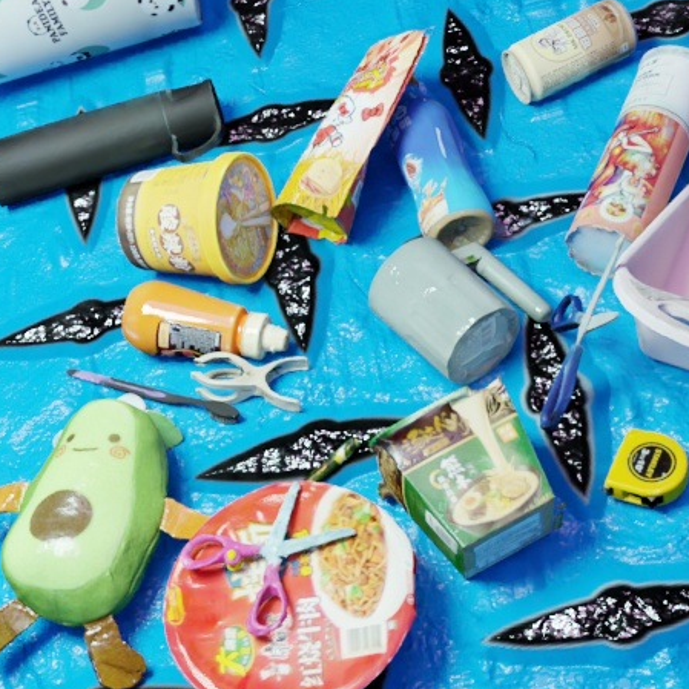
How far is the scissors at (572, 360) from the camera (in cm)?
110.7
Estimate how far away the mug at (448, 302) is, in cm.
118.4
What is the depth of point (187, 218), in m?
1.236
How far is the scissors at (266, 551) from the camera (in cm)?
104.8
